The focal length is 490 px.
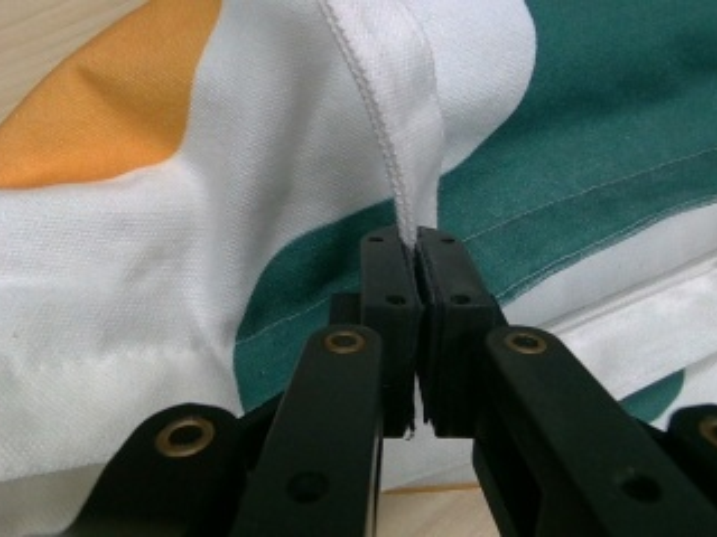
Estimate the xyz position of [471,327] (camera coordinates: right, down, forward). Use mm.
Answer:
(20, 10, 83)

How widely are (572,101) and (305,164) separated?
104mm

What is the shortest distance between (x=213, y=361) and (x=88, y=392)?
3.5cm

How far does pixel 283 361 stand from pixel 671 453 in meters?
0.113

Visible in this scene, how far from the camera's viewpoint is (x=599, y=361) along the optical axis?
163 mm

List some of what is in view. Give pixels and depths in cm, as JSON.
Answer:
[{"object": "bag", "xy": [393, 146], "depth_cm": 9.9}]

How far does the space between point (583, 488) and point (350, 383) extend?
0.031 metres

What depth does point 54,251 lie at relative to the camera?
0.135 m

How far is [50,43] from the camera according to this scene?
0.652 feet

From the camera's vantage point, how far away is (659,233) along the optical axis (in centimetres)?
17.8

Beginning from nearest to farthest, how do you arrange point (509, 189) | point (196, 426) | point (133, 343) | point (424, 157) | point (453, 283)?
point (196, 426) → point (453, 283) → point (424, 157) → point (133, 343) → point (509, 189)

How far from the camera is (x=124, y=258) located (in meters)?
0.143

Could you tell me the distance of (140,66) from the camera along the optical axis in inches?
5.75

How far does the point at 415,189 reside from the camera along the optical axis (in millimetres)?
114

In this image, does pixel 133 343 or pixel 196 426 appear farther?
pixel 133 343

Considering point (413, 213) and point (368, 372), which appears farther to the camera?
point (413, 213)

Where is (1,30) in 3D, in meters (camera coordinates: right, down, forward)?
(-0.144, -0.096, 0.199)

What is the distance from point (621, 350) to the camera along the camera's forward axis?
0.165 meters
